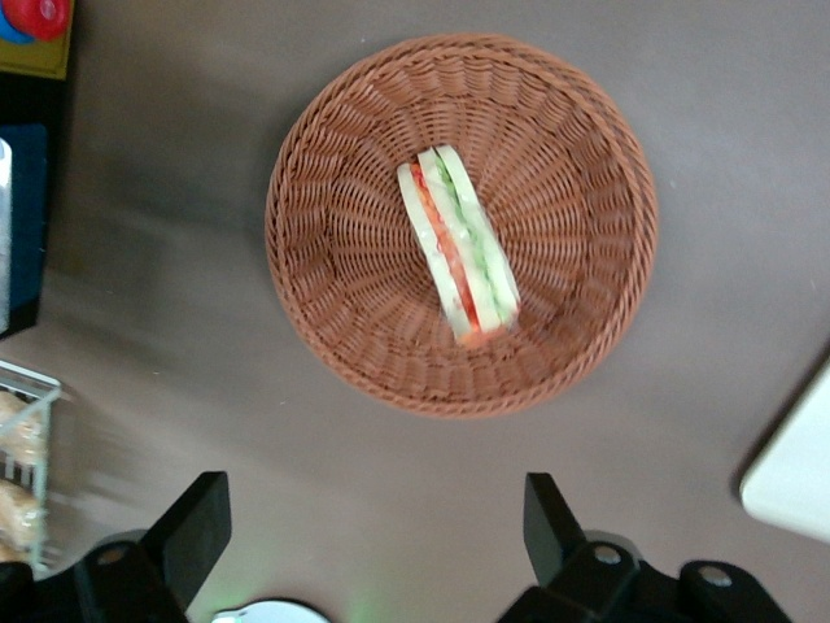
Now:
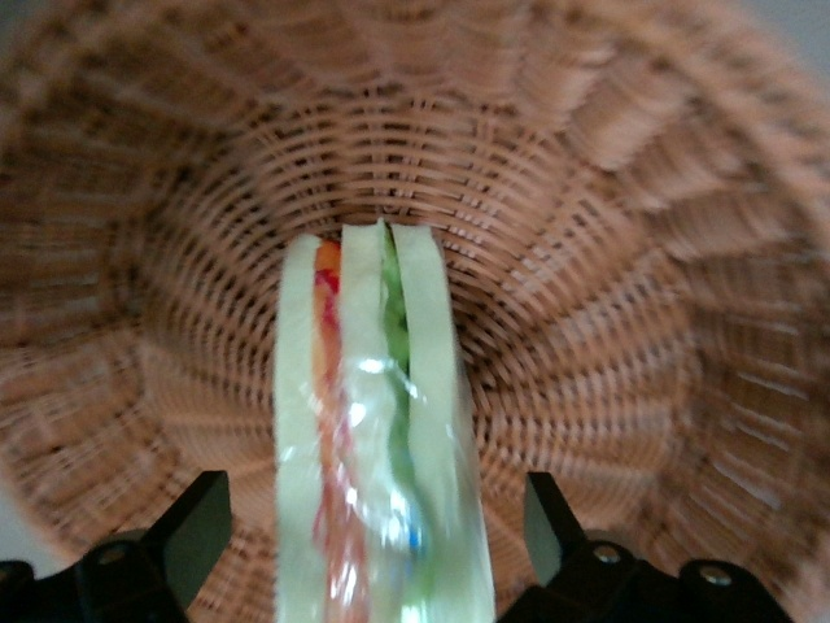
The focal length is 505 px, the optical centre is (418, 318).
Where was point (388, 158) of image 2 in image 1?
[427, 126]
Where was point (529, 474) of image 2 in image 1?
on the gripper
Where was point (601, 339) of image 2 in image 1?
[535, 177]
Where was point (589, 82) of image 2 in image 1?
[490, 75]
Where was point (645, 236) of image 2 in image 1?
[536, 127]
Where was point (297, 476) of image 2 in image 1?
[426, 235]
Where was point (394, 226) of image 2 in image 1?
[436, 148]
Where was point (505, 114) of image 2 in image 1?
[467, 97]
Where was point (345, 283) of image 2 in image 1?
[424, 172]
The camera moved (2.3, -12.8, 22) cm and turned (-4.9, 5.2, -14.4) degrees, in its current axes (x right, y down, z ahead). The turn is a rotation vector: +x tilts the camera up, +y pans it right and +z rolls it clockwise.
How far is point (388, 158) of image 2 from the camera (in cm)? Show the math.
In image 1: (427, 126)
Lens distortion: small
With the camera's turn undone = (427, 126) rotated by (4.9, -5.2, 14.4) degrees = (436, 78)
Parallax in y = 78 - 158 = -80 px
Pixels from centre = 78 - 318 = -240 px
Depth = (focal length * move down - pixels from centre * move ahead) / parallax = (505 * (-12.8) - (-240) * 22) / (-80) = (-6464 - (-5280)) / (-80) = -1184 / (-80) = 14.8 cm
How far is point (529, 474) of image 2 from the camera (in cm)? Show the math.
In image 1: it moves with the camera, so can't triangulate
Depth by eye ~ 14.2 cm
